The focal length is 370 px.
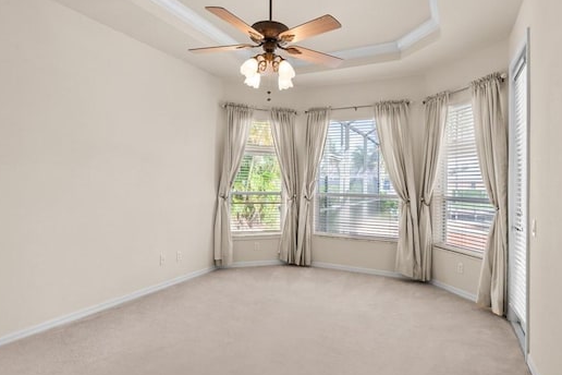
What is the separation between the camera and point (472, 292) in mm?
3930

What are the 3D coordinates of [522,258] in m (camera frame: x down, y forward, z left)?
(0.62, 3.10, -2.10)

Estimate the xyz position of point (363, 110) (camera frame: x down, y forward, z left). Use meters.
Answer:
(-1.09, 5.16, -1.17)

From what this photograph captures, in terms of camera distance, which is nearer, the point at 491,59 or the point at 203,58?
the point at 491,59

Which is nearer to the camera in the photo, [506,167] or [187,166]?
[506,167]

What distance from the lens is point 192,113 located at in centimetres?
482

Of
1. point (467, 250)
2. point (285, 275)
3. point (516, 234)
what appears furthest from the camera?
point (285, 275)

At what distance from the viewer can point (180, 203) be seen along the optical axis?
4695 millimetres

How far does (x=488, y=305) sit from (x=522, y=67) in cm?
227

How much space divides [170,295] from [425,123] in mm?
3698

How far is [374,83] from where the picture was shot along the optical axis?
5115mm

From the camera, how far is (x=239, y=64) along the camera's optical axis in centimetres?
471

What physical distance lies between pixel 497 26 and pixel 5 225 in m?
4.50

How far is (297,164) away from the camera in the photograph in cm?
554

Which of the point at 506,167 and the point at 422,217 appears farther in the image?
the point at 422,217

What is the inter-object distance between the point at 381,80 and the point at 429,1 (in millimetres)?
1731

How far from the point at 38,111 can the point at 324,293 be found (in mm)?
3262

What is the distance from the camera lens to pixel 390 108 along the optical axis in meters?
4.86

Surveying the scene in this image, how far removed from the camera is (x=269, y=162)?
558 centimetres

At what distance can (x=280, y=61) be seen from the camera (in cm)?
286

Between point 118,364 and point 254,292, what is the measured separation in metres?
1.82

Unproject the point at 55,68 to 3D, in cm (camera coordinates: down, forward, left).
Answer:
(-102, 322, 192)

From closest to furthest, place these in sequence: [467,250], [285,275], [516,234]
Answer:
[516,234] < [467,250] < [285,275]
